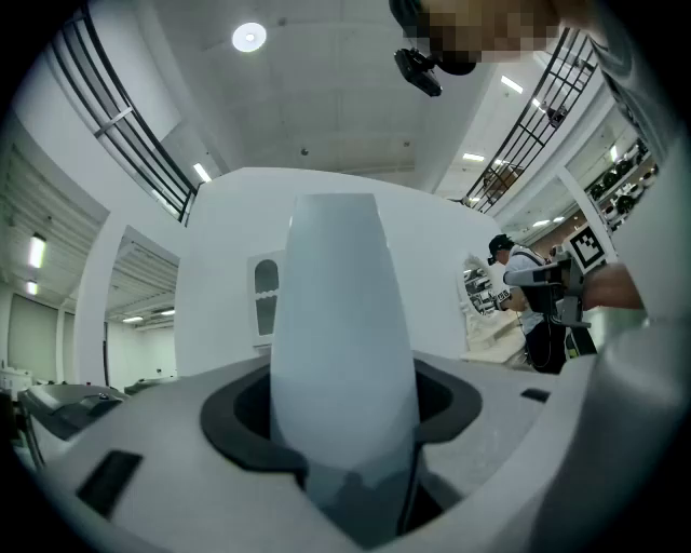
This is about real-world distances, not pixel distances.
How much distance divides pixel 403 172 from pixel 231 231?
577.8 cm

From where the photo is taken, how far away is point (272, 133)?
301.2 cm

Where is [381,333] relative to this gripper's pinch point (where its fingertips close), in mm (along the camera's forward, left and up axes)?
(-30, -10, 23)

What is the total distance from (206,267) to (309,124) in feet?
13.09

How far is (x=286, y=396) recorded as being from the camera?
6.7 cm

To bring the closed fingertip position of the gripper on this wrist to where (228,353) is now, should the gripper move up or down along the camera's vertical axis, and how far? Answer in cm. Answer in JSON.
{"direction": "down", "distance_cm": 59.1}

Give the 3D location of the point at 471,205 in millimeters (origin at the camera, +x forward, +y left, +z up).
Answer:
(4839, -4569, 2480)

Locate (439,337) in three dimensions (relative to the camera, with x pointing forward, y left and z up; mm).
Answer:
(1221, -798, -541)

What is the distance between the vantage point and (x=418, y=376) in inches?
2.73

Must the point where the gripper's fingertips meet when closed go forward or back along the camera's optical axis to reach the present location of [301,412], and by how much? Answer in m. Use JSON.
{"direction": "back", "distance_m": 0.047}

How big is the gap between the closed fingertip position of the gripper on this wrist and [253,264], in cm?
122.6

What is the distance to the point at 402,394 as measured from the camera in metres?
0.07

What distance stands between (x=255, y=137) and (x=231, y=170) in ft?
3.33

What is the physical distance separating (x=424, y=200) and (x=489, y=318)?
154.8 cm

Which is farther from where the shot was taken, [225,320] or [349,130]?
[349,130]

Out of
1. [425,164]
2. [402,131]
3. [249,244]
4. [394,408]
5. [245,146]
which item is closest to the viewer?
[394,408]

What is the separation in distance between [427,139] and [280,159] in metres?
4.15

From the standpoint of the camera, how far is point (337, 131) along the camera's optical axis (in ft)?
11.22

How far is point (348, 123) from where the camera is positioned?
3213 millimetres

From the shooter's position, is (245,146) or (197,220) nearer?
(197,220)

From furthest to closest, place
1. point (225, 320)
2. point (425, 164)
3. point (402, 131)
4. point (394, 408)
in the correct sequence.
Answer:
point (425, 164), point (402, 131), point (225, 320), point (394, 408)

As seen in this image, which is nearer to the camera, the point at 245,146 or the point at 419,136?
the point at 245,146

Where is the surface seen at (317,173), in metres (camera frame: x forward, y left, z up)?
(1.974, 0.371, 1.347)

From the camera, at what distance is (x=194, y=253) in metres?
1.42

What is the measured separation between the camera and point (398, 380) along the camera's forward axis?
68 millimetres

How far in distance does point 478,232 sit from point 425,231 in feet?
2.77

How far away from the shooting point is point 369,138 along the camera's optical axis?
373.0cm
